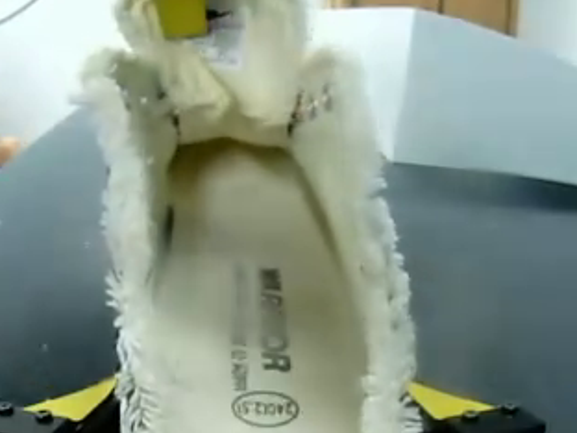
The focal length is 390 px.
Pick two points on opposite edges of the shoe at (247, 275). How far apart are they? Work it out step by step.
Physical size: about 7.5 cm
Endpoints: (109, 290), (400, 259)
Size in the image = sqrt((400 - 109)^2 + (290 - 259)^2) = 293 px
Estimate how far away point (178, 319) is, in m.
0.12
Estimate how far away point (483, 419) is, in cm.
7.1
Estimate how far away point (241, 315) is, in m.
0.13
